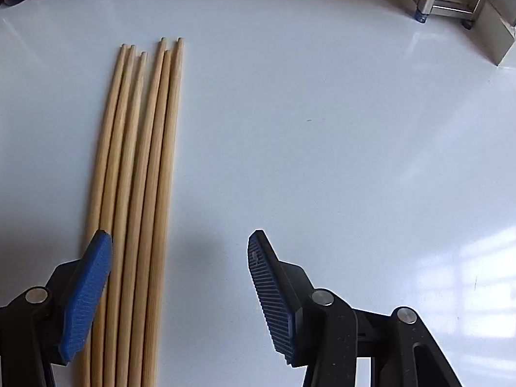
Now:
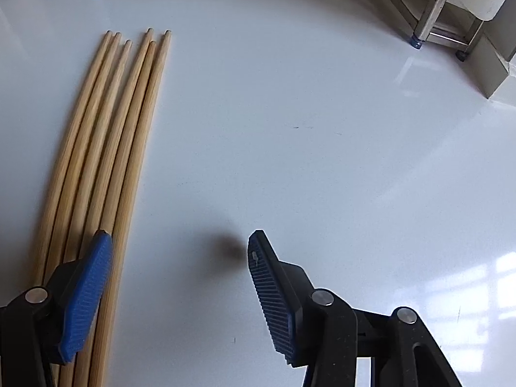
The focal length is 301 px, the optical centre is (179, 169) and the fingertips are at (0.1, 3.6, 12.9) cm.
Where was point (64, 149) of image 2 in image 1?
[98, 164]
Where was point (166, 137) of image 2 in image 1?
[192, 142]
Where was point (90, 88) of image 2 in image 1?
[114, 103]
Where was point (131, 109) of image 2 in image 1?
[156, 119]
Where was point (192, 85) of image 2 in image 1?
[210, 89]
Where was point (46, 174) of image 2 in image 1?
[85, 188]
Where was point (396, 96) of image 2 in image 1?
[405, 74]
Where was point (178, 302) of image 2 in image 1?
[212, 293]
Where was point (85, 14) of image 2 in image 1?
[98, 27]
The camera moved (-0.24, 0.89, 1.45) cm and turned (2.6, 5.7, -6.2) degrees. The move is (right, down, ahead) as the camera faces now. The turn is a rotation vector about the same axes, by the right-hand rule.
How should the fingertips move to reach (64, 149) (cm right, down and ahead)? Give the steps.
Same point in image 1: (98, 164)
Lens distortion: small
Without the rotation = (98, 164) rotated by (-2.6, -5.7, 6.2) degrees = (65, 167)
Shift in y = 167 − 149 = 18 px
Pixels from centre = 167 − 169 = -2 px
Depth = (focal length × move down − pixels from centre × move ahead) ÷ shift = (301 × 0.89 − (-2) × 1.45) ÷ 18 = (267.89 − (-2.9)) ÷ 18 = 270.79 ÷ 18 = 15.0 cm
Right of the camera ≈ -6.1 cm
Down from the camera ≈ -1.1 cm
From the fingertips = (right, down, depth) − fingertips = (-6.1, -1.1, 15.0) − (0.1, 3.6, 12.9) = (-6.2, -4.7, 2.1) cm
Is that point where the fingertips would close? no
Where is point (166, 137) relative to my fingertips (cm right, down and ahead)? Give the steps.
Same point in image 1: (192, 142)
Lens distortion: small
Without the rotation = (192, 142) rotated by (-2.6, -5.7, 6.2) degrees = (164, 156)
Shift in y = 156 − 137 = 19 px
Pixels from centre = 156 − 169 = -13 px
Depth = (focal length × move down − pixels from centre × move ahead) ÷ shift = (301 × 0.89 − (-13) × 1.45) ÷ 19 = (267.89 − (-18.85)) ÷ 19 = 286.74 ÷ 19 = 15.1 cm
Right of the camera = (x − centre x) × depth ÷ focal length = (166 − 179) × 15.1 ÷ 301 = -0.7 cm
Down from the camera = (y − centre y) × depth ÷ focal length = (137 − 169) × 15.1 ÷ 301 = -1.6 cm
From the fingertips = (right, down, depth) − fingertips = (-0.7, -1.6, 15.1) − (0.1, 3.6, 12.9) = (-0.8, -5.2, 2.2) cm
Is that point where the fingertips would close? no
